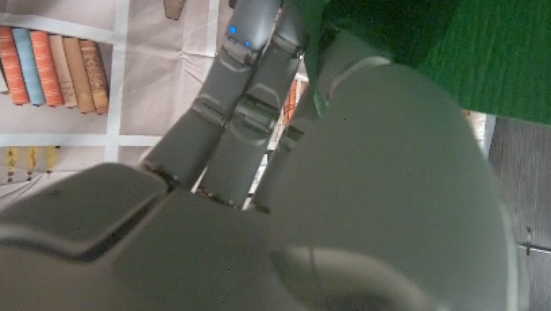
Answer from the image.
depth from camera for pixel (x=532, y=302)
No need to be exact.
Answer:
1.6 meters
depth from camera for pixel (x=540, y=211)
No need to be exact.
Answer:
1.6 meters
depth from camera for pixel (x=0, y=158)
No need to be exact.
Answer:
0.5 meters
